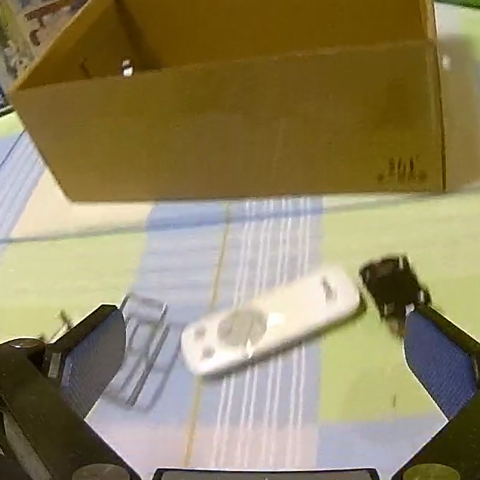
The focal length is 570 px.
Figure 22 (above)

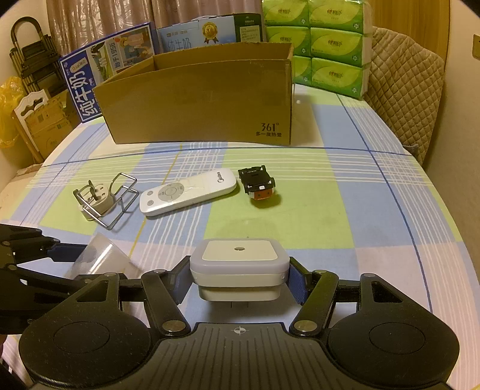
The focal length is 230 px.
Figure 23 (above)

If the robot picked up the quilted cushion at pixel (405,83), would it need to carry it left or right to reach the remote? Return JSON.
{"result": "left"}
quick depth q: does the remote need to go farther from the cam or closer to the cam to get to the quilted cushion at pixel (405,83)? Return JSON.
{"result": "farther"}
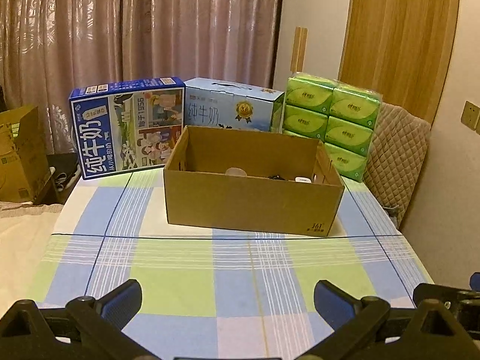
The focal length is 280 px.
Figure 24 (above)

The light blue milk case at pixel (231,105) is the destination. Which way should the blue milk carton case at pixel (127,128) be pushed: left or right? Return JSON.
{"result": "right"}
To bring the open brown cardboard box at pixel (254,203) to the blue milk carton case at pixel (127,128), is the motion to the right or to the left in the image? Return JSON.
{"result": "left"}
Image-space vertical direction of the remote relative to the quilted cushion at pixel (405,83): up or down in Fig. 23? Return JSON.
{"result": "down"}
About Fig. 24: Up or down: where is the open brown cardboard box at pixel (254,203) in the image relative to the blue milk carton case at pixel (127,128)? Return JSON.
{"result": "down"}
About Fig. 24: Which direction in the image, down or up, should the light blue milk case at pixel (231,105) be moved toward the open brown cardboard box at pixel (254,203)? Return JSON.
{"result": "down"}
